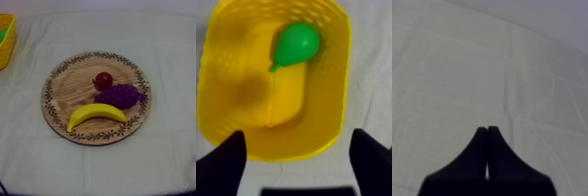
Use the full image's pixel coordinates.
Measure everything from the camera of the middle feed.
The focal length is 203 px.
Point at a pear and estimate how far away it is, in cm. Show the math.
Location: (297, 43)
Edges: (275, 49), (319, 35)
Apparent size = √((319 − 275)² + (49 − 35)²) = 46 px
Real size ≈ 7.2 cm
Distance = focal length × real size ÷ apparent size = 203 × 7.2 ÷ 46 = 31.8 cm
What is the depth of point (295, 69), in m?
0.354
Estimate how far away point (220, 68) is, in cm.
28.0
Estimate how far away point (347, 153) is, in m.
0.372
